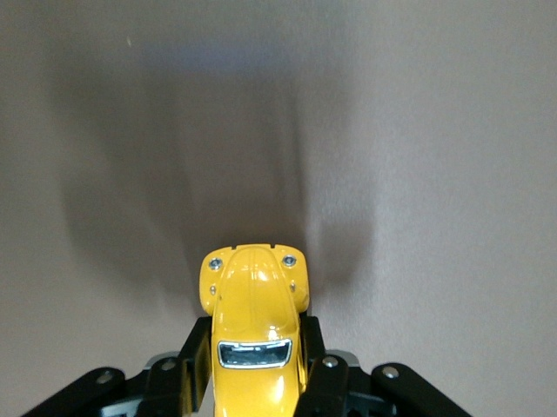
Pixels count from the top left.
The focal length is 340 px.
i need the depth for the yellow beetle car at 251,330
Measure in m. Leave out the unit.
0.124

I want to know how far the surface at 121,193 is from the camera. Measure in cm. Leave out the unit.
14.8

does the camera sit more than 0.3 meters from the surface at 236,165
No.

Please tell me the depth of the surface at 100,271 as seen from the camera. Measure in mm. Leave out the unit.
156

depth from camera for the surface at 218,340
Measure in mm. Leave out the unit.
124

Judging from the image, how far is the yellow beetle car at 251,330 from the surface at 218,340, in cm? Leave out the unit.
1.3

